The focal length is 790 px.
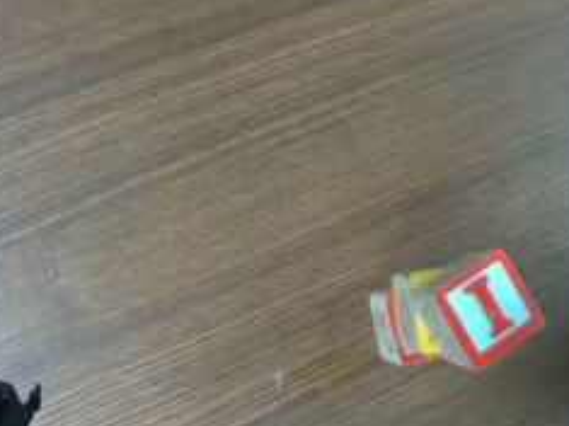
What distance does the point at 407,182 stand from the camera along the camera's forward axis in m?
0.350

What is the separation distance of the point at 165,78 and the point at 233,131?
3.6 cm

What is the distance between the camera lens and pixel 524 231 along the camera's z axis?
35.3cm

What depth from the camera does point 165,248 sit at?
338mm

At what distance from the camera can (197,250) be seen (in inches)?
13.33

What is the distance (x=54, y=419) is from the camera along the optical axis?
1.075 feet

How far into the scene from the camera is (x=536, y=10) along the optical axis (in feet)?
1.199

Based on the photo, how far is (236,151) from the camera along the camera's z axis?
0.344 m

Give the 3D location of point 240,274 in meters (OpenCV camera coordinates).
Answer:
(-0.017, 0.025, 0.339)

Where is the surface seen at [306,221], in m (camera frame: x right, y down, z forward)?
(0.010, 0.003, 0.344)

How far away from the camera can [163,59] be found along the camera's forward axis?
345 mm

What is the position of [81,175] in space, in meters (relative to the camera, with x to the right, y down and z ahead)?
(-0.081, -0.016, 0.337)

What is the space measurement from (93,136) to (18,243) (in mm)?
51

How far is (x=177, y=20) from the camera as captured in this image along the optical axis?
0.347 metres

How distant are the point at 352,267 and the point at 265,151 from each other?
0.063 metres

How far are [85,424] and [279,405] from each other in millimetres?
75

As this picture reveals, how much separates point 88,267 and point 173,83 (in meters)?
0.083

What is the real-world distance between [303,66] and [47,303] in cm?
14.3
